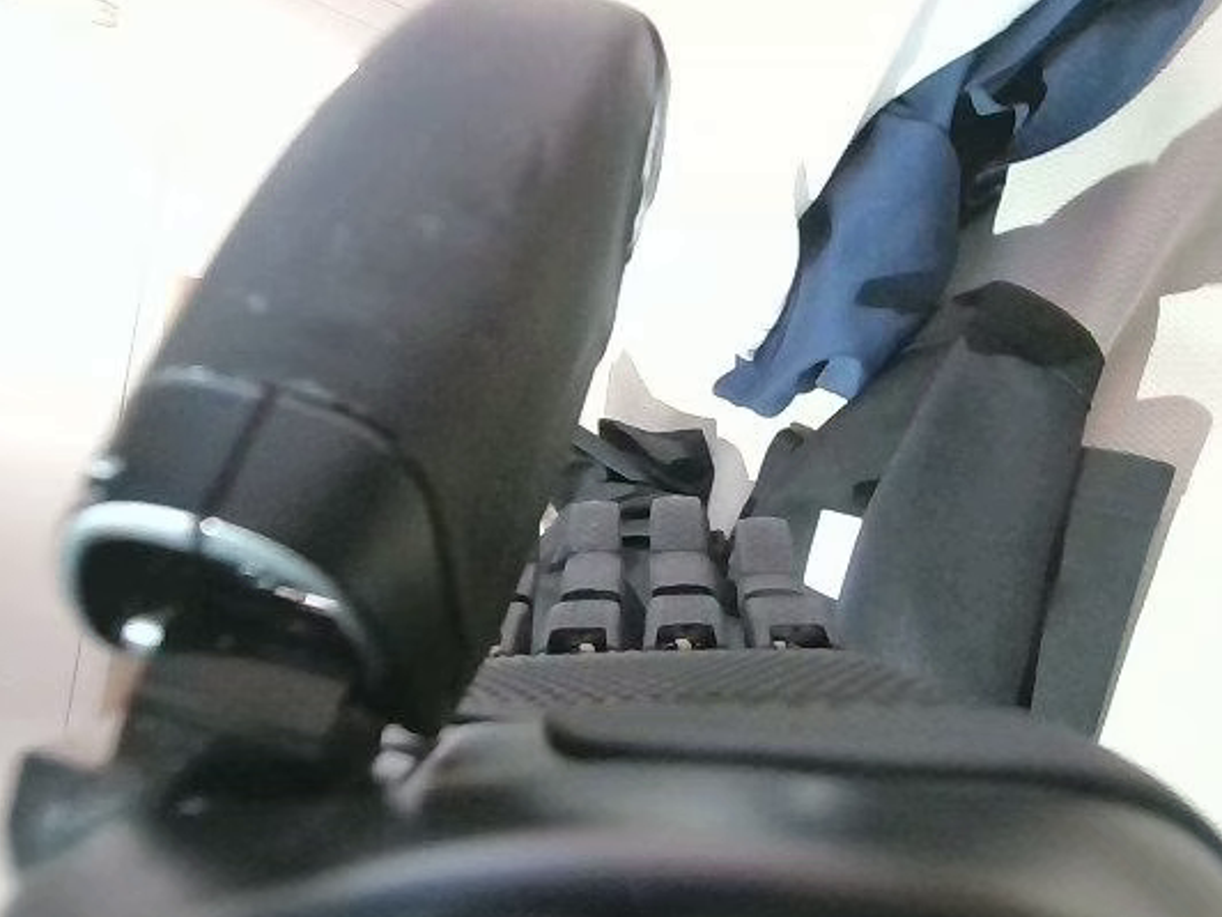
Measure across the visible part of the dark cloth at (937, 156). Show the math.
Actual size ≈ 6.1 cm
Opposite edges: (885, 108), (987, 203)
Apparent size = √((987 - 885)² + (203 - 108)²) = 139 px
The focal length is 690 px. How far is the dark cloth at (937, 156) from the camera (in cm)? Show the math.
Depth = focal length · actual size / apparent size = 690 · 6.1 / 139 = 30.3 cm
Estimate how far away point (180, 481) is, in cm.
4.8
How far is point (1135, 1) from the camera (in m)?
0.27
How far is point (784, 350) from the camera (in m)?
0.33
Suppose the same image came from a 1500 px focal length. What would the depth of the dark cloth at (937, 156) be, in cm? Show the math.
Depth = focal length · actual size / apparent size = 1500 · 6.1 / 139 = 65.8 cm
